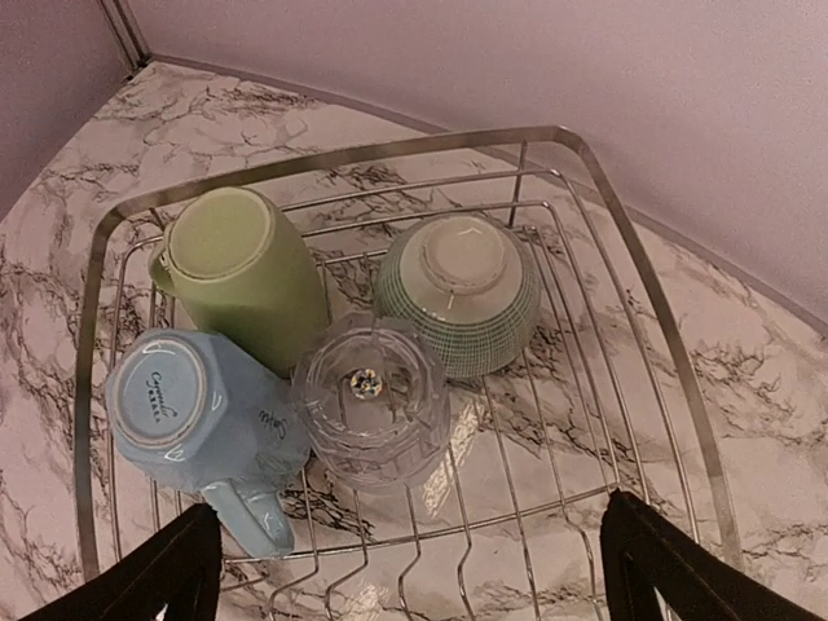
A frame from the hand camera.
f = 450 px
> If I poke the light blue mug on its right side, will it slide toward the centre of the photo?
no
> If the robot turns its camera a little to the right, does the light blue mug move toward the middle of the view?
no
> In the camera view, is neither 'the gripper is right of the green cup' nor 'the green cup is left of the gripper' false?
yes
